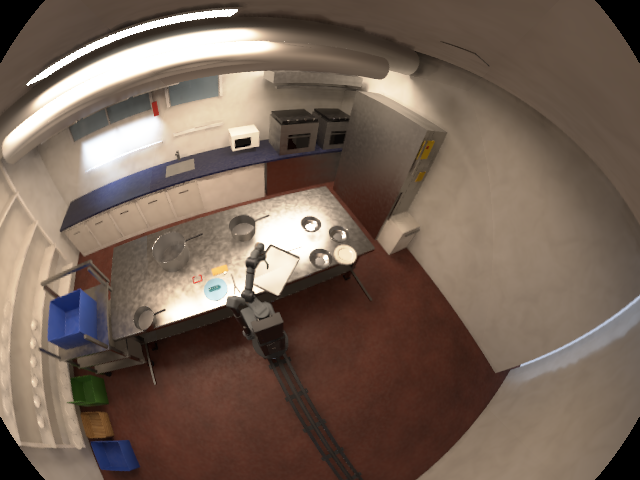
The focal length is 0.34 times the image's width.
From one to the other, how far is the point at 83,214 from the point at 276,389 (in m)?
4.244

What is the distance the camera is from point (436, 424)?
199.8 cm

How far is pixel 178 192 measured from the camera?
123.37 inches

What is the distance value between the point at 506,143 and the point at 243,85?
4082 millimetres

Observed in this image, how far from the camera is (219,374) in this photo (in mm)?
2183

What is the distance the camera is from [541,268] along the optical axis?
173.1 cm

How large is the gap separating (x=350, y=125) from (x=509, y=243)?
10.363 ft

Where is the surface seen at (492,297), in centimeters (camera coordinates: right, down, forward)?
(257.3, 85.8, 250.0)

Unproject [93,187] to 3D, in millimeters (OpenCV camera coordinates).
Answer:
(-4418, -1024, 2565)

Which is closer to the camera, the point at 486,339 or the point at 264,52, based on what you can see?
the point at 264,52

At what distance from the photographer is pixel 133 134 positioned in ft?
8.271

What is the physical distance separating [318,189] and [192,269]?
2097 millimetres

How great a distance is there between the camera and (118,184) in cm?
276.1

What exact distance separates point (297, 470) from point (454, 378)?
2557mm

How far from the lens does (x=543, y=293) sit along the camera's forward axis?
1.720 metres

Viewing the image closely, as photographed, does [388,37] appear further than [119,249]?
No

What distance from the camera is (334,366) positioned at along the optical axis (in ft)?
8.198

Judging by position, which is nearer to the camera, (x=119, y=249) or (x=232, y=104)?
(x=119, y=249)

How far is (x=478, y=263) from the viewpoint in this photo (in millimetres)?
2650

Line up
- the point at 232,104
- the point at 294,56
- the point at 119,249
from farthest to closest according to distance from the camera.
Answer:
1. the point at 232,104
2. the point at 119,249
3. the point at 294,56

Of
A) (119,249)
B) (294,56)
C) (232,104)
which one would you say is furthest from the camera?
(232,104)

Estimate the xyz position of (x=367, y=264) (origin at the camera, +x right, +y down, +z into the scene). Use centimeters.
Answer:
(79.2, 40.9, 359.8)

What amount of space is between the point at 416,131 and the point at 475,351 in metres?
3.597
